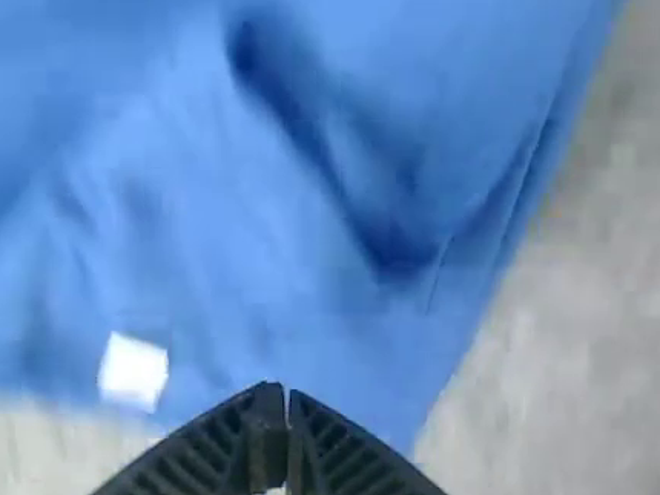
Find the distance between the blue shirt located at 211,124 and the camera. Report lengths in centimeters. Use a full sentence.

The z-distance from the camera to the blue shirt located at 211,124 is 16cm.

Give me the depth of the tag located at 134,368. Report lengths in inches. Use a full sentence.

The camera is separated from the tag located at 134,368 by 7in.

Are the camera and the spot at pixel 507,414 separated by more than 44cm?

no

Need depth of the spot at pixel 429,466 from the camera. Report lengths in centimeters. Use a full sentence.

The spot at pixel 429,466 is at a depth of 19cm.

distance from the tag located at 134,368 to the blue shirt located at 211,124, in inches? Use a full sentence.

In the real scene, the tag located at 134,368 and the blue shirt located at 211,124 are separated by 3in, point to point.

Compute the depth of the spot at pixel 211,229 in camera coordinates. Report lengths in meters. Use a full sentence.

Measured from the camera, the spot at pixel 211,229 is 0.17m away.

